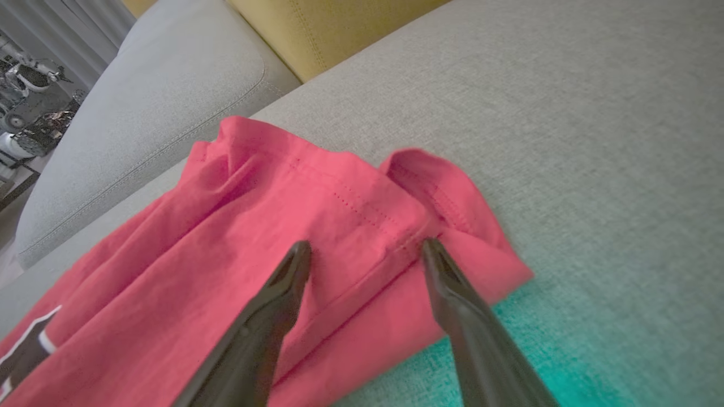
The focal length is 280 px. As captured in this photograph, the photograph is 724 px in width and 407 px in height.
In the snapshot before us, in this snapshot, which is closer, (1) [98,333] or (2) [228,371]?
(2) [228,371]

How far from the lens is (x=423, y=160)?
117mm

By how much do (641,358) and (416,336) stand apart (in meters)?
0.063

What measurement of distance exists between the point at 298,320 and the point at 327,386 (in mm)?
24

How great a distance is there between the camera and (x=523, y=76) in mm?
151

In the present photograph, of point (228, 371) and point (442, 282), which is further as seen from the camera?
point (442, 282)

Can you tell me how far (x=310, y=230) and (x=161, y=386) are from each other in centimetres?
7.7

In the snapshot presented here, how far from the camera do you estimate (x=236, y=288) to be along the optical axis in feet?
0.370

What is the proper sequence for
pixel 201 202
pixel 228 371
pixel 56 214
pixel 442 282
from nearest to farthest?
pixel 228 371 < pixel 442 282 < pixel 201 202 < pixel 56 214

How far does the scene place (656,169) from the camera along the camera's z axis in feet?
0.328

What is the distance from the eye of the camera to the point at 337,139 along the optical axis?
17.7cm

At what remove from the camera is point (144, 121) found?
0.420 meters

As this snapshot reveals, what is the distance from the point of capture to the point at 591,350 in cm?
8.0

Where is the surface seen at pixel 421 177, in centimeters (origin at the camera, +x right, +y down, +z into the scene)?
(2.5, -2.1, 11.8)

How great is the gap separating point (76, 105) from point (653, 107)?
11.381 feet

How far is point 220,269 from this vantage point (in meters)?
0.119

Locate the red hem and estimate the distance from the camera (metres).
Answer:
(367, 226), 0.107 metres

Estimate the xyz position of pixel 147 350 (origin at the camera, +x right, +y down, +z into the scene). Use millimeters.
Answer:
(-82, 48, 104)
